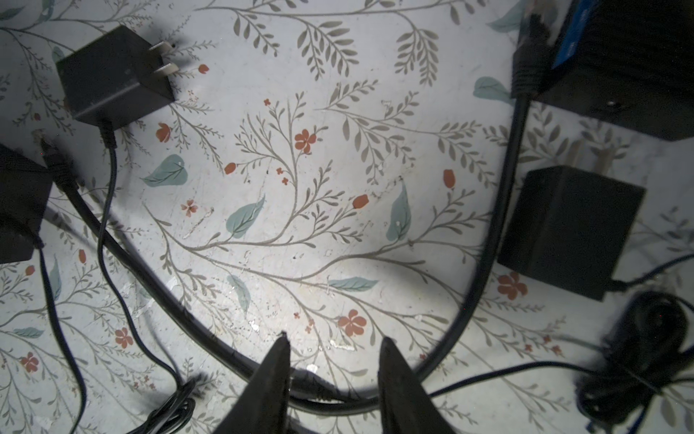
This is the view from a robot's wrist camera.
1. how should the end effector move to reach the plug at (116, 86), relative to itself
Travel 0.121 metres to the left, 0.085 metres up and 0.093 metres forward.
2. what's the forward distance to the power adapter at (569, 226) from the fingertips along the tool axis
About 0.027 metres.
3. What two moves in the plane at right angles to the fingers would put the TCP in line with the power adapter at (569, 226)?
The offset is 0.102 metres to the right and 0.035 metres up.
